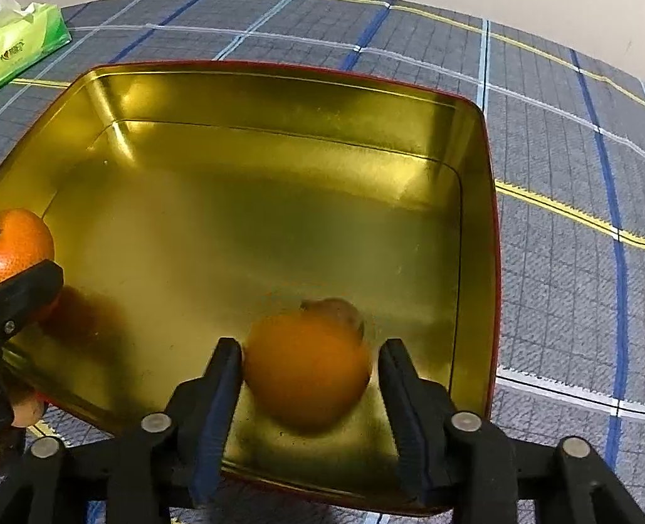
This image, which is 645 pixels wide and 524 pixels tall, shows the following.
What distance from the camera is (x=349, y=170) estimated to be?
8.11 inches

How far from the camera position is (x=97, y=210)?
193 mm

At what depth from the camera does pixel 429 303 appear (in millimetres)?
168

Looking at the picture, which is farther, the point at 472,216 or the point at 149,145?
the point at 149,145

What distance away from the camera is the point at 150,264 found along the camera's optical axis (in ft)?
0.577

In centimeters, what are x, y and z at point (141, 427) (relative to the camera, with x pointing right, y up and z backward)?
(-3.9, -3.6, -7.2)

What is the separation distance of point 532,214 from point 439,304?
0.282ft

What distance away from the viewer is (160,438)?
0.070 metres

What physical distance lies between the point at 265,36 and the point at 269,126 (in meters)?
0.141

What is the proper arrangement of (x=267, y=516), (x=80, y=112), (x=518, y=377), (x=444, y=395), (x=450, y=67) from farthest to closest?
(x=450, y=67)
(x=80, y=112)
(x=518, y=377)
(x=267, y=516)
(x=444, y=395)

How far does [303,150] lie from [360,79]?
5.4 cm

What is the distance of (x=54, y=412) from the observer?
0.447ft

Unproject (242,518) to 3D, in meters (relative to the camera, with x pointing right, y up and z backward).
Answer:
(-0.029, -0.097, -0.121)

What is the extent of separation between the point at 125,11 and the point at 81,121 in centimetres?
27.3

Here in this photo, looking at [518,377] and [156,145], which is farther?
[156,145]

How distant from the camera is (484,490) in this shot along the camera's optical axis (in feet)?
0.185

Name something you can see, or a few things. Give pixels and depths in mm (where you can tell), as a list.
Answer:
- brown fruit (340, 311)
- blurred orange (306, 368): 105 mm

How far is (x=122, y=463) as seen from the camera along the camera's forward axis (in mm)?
61
